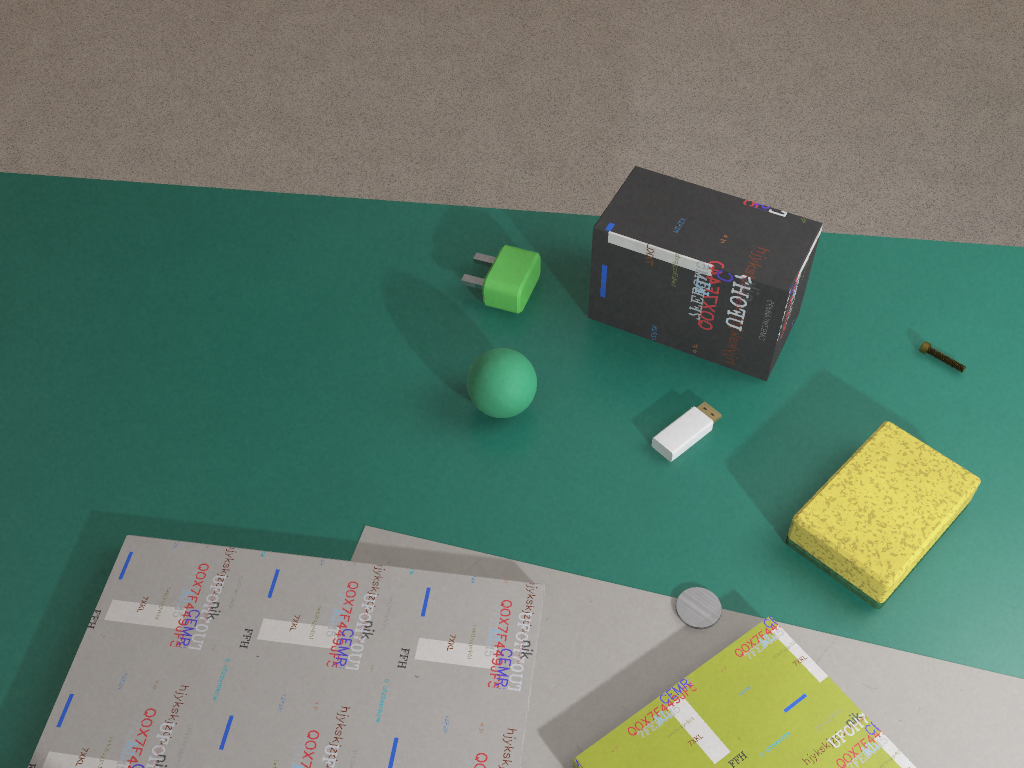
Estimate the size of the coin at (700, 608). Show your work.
Real size ≈ 2.4 cm
Endpoints: (676, 608), (721, 608)
Size in the image = 721 − 676 = 45 px
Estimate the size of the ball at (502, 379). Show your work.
Real size ≈ 4.1 cm
Endpoints: (502, 348), (502, 417)
Size in the image = 417 − 348 = 69 px
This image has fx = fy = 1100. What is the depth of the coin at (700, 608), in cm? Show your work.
Distance from the camera = focal length × real size / size in the image = 1100 × 2.4 / 45 = 58.7 cm
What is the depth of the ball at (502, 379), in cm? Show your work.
Distance from the camera = focal length × real size / size in the image = 1100 × 4.1 / 69 = 65.4 cm
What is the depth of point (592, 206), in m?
1.882
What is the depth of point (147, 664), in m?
0.566
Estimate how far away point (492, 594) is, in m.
0.589
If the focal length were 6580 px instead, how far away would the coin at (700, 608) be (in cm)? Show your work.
Distance from the camera = focal length × real size / size in the image = 6580 × 2.4 / 45 = 350.9 cm
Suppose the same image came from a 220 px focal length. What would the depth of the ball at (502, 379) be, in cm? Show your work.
Distance from the camera = focal length × real size / size in the image = 220 × 4.1 / 69 = 13.1 cm
